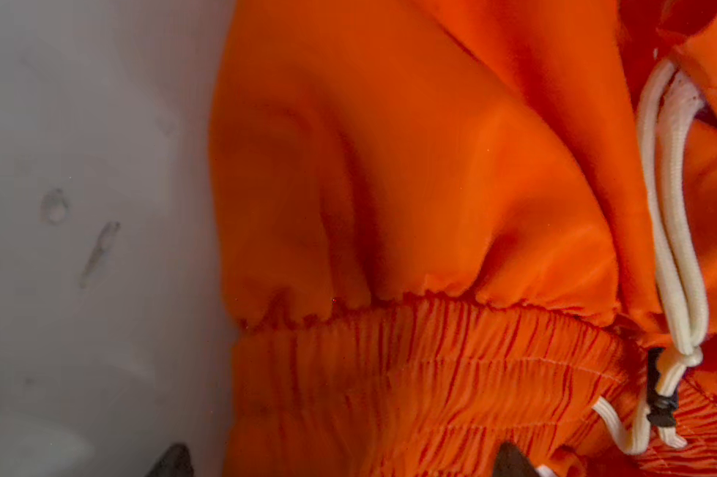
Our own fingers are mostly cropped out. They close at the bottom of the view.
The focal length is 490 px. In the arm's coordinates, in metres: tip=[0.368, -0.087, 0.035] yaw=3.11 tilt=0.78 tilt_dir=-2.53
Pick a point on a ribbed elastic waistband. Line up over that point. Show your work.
Ribbed elastic waistband: at (399, 402)
Going straight down, the gripper lands at: (323, 459)
Gap right in the image ≈ 0.020 m
Gap up in the image ≈ 0.007 m
Image right, in the arm's axes = (cos(yaw), sin(yaw)) = (cos(3.11), sin(3.11)) = (-1.000, 0.032)
Image up, in the arm's axes = (-sin(yaw), cos(yaw)) = (-0.032, -1.000)
Move = gap right × image right + gap up × image up = 0.020 × (-1.000, 0.032) + 0.007 × (-0.032, -1.000) = (-0.020, -0.006) m
New position = tip + move = (0.368, -0.087) + (-0.020, -0.006) = (0.348, -0.093) m
Distance to move = √((-0.020)² + (-0.006)²) = 0.021 m
Lined up before moving (within 0.02 m)? 0.021 ≥ 0.02, so no
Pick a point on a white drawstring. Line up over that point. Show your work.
White drawstring: at (676, 226)
Going straight down, the gripper lands at: (323, 459)
Gap right in the image ≈ 0.105 m
Gap up in the image ≈ 0.038 m
Image right, in the arm's axes = (cos(yaw), sin(yaw)) = (cos(3.11), sin(3.11)) = (-1.000, 0.032)
Image up, in the arm's axes = (-sin(yaw), cos(yaw)) = (-0.032, -1.000)
Move = gap right × image right + gap up × image up = 0.105 × (-1.000, 0.032) + 0.038 × (-0.032, -1.000) = (-0.106, -0.035) m
New position = tip + move = (0.368, -0.087) + (-0.106, -0.035) = (0.262, -0.122) m
Distance to move = √((-0.106)² + (-0.035)²) = 0.112 m
Lined up before moving (within 0.02 m)? 0.112 ≥ 0.02, so no
